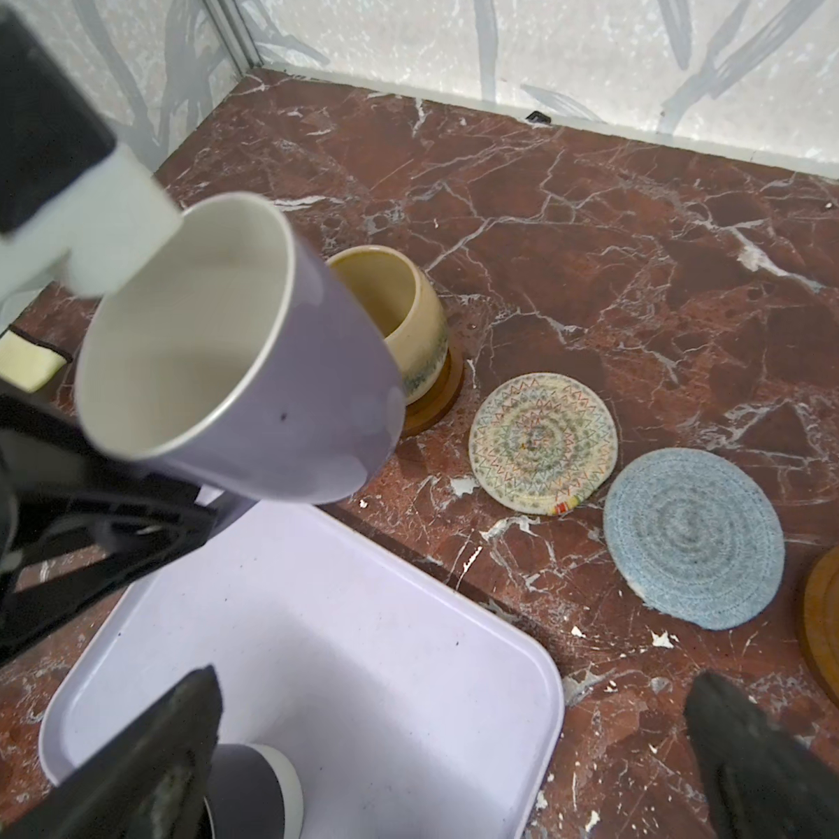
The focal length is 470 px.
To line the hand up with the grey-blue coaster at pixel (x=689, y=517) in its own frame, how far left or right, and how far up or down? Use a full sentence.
The in-plane displacement from the gripper axis to the grey-blue coaster at pixel (x=689, y=517) amounts to 156 mm right and 101 mm down.
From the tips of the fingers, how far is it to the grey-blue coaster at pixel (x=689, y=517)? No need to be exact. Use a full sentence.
The straight-line distance between the gripper tips and the grey-blue coaster is 265 mm.
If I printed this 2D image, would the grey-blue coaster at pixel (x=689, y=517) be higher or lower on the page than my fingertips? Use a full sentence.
In the 2D image, the grey-blue coaster at pixel (x=689, y=517) appears higher than the fingertips.
